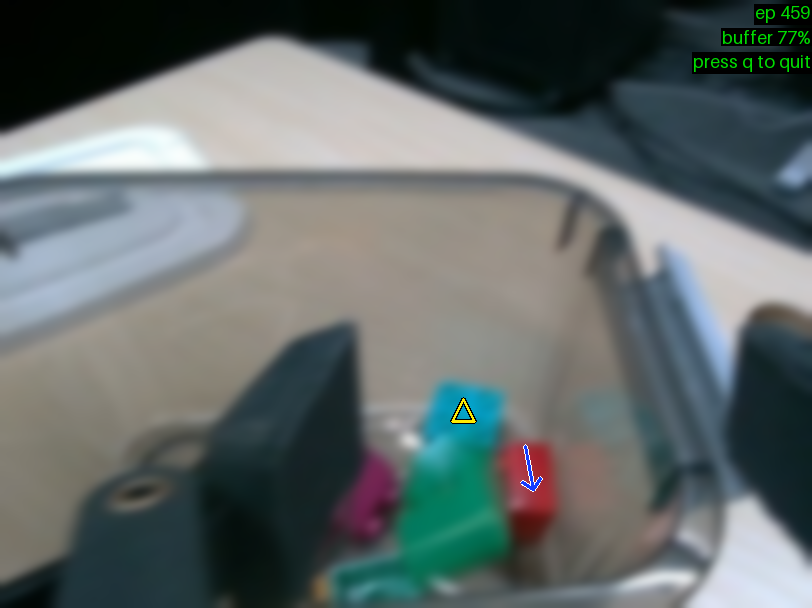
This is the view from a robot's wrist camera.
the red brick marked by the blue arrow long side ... 4.2 cm.
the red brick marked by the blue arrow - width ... 2.0 cm.
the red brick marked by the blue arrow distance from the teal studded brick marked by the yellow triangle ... 5.4 cm.
